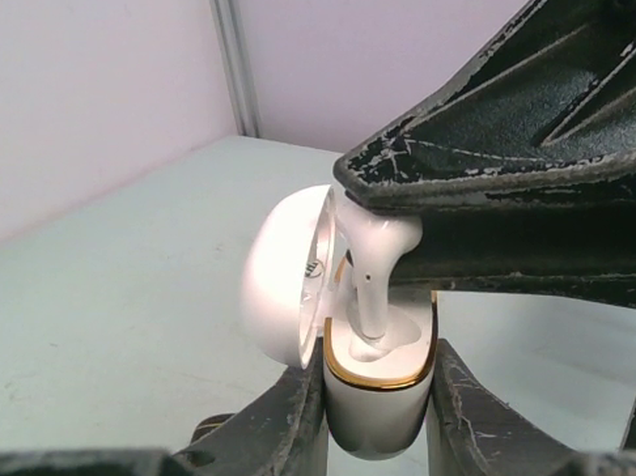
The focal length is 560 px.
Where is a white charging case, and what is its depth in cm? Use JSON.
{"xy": [299, 290], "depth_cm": 10.1}
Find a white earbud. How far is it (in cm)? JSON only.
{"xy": [384, 236], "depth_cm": 10.0}
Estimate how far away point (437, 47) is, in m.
0.723
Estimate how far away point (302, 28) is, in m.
0.807
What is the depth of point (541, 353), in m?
0.458
